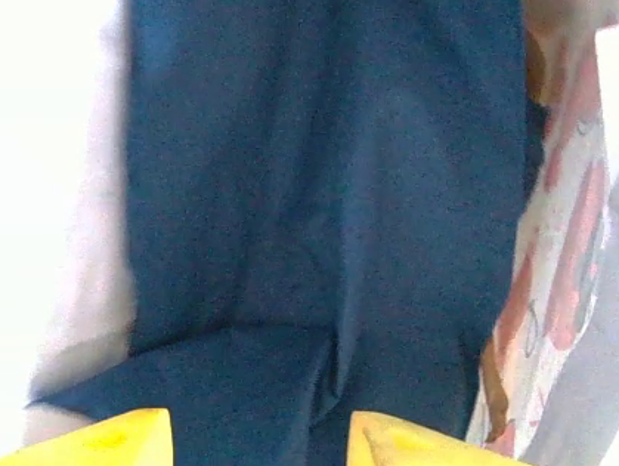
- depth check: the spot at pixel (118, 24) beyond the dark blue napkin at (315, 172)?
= No
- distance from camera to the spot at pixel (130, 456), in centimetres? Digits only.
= 7.2
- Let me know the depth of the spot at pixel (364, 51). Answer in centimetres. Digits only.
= 19.6
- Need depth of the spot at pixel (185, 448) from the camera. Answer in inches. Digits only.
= 5.9
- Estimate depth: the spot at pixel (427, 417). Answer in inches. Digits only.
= 8.1
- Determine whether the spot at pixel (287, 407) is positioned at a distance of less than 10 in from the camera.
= Yes
